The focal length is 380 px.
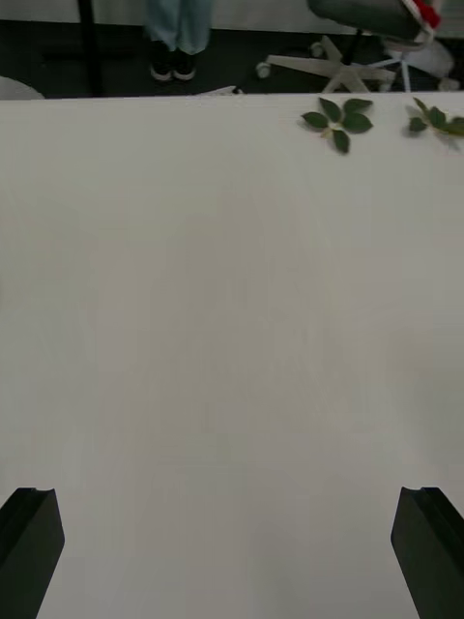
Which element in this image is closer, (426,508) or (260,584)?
(426,508)

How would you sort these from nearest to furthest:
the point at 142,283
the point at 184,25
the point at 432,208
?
the point at 142,283, the point at 432,208, the point at 184,25

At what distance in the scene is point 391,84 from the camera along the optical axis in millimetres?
1925

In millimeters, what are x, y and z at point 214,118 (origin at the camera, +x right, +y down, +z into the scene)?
(-23, -280, 551)

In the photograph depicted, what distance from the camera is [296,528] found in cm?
33.6

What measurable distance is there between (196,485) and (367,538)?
164mm

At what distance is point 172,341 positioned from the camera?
15.42 inches

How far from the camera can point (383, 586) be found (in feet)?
1.07

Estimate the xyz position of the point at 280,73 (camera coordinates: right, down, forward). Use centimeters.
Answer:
(24.9, -115.4, 183.7)

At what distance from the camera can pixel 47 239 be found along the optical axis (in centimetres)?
41.9

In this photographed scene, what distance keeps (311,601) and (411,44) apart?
5.845 feet

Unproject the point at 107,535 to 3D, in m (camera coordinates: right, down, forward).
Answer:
(-0.101, 0.186, 0.309)

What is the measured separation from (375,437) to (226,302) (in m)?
0.21

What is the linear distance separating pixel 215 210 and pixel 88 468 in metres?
0.32

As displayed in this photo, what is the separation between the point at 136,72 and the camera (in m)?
1.68

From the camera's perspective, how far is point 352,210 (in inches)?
20.41

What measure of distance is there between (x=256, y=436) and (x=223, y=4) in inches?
84.00

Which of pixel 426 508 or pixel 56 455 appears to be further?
pixel 56 455

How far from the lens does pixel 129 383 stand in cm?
36.6

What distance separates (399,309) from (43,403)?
1.325ft

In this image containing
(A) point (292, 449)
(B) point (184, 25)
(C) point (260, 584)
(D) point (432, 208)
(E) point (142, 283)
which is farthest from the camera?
(B) point (184, 25)

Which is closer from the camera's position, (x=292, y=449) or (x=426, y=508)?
(x=426, y=508)

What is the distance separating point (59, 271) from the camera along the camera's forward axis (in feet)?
1.33
